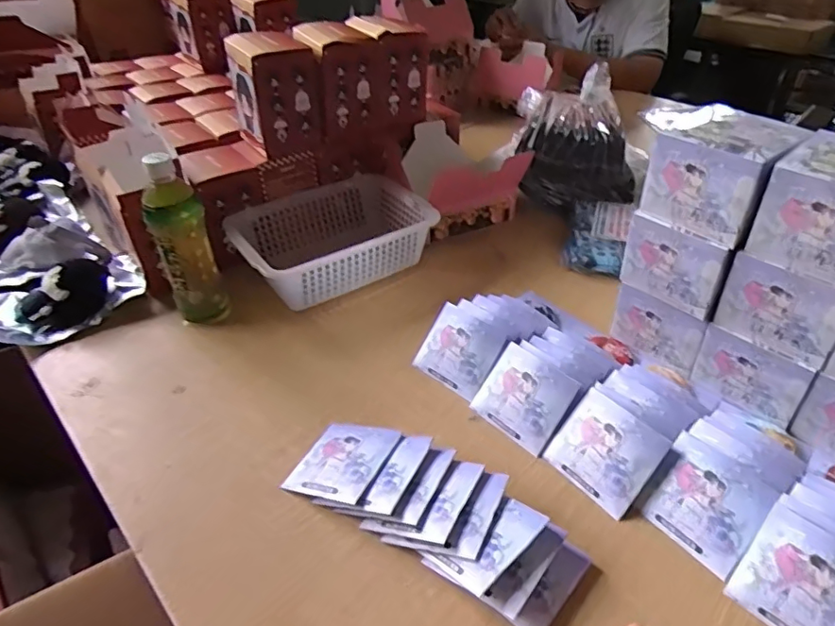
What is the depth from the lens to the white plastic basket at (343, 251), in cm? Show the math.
Opposite edges: (250, 267), (432, 206)
True span parallel to the image plane ≈ 28.5 cm
Span in pixels = √((432 - 250)² + (267 - 206)²) = 192 px
Focal length ≈ 560 px
Distance from the camera = focal length × true span / span in pixels = 560 × 28.5 / 192 = 83.1 cm
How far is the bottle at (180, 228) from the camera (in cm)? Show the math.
Opposite edges: (152, 152), (212, 323)
True span parallel to the image plane ≈ 22.9 cm
Span in pixels = √((212 - 152)² + (323 - 152)²) = 181 px
Distance from the camera = focal length × true span / span in pixels = 560 × 22.9 / 181 = 70.9 cm
